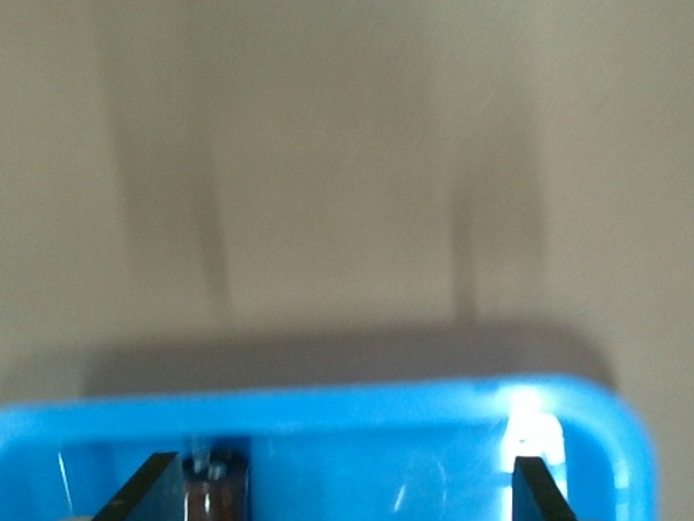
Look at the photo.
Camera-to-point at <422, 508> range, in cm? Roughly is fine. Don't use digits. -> Twenty-three centimetres.
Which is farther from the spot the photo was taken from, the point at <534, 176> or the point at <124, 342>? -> The point at <124, 342>.
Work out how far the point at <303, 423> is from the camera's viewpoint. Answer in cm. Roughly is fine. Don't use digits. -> Twenty centimetres.
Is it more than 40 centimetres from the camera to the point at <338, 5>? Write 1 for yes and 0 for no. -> 0
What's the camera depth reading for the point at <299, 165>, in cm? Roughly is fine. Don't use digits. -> Twenty-two centimetres.
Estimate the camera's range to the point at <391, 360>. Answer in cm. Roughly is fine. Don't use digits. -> Twenty-two centimetres.
